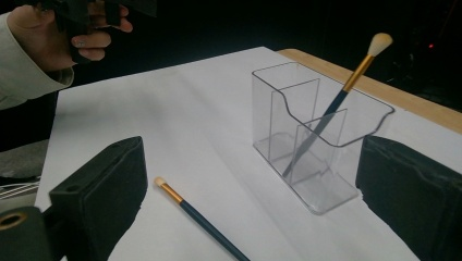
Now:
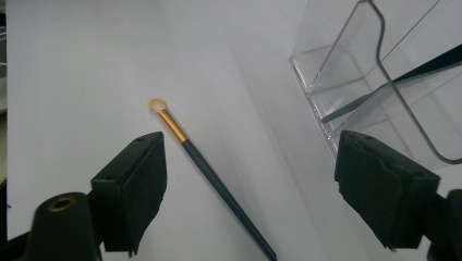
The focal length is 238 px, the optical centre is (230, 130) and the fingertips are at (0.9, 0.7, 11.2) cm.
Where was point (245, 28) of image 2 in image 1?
[220, 132]
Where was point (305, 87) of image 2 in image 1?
[267, 159]
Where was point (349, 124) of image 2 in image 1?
[298, 171]
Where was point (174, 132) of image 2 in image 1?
[173, 196]
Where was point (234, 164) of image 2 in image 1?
[222, 214]
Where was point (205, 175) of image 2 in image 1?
[199, 223]
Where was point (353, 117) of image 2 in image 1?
[299, 166]
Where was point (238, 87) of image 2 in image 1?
[219, 165]
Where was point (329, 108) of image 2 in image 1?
[285, 167]
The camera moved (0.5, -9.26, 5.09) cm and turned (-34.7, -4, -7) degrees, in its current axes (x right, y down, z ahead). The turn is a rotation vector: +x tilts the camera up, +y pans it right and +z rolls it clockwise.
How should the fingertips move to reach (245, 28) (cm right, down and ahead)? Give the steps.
Match in image 1: (220, 132)
Lens distortion: small
Corrected for the turn = (220, 132) rotated by (34.7, 4, 7) degrees = (247, -32)
Disparity in y = -32 − 28 = -60 px
Pixels from centre = -32 − 130 = -162 px
Depth = (focal length × move down − pixels from centre × move ahead) ÷ disparity = (238 × (-9.26) − (-162) × 5.09) ÷ (-60) = (-2203.88 − (-824.58)) ÷ (-60) = -1379.3 ÷ (-60) = 23.0 cm
Right of the camera = (x − centre x) × depth ÷ focal length = (245 − 230) × 23.0 ÷ 238 = 1.4 cm
Down from the camera = (y − centre y) × depth ÷ focal length = (28 − 130) × 23.0 ÷ 238 = -9.9 cm
From the fingertips = (right, down, depth) − fingertips = (1.4, -9.9, 23.0) − (0.9, 0.7, 11.2) = (0.5, -10.6, 11.8) cm
Between the fingers? no
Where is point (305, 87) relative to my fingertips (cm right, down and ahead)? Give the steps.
Match in image 1: (267, 159)
Lens distortion: small
Corrected for the turn = (267, 159) rotated by (34.7, 4, 7) degrees = (296, 11)
Disparity in y = 11 − 87 = -76 px
Pixels from centre = 11 − 130 = -119 px
Depth = (focal length × move down − pixels from centre × move ahead) ÷ disparity = (238 × (-9.26) − (-119) × 5.09) ÷ (-76) = (-2203.88 − (-605.71)) ÷ (-76) = -1598.17 ÷ (-76) = 21.0 cm
Right of the camera = (x − centre x) × depth ÷ focal length = (305 − 230) × 21.0 ÷ 238 = 6.6 cm
Down from the camera = (y − centre y) × depth ÷ focal length = (87 − 130) × 21.0 ÷ 238 = -3.8 cm
From the fingertips = (right, down, depth) − fingertips = (6.6, -3.8, 21.0) − (0.9, 0.7, 11.2) = (5.7, -4.5, 9.8) cm
Between the fingers? no
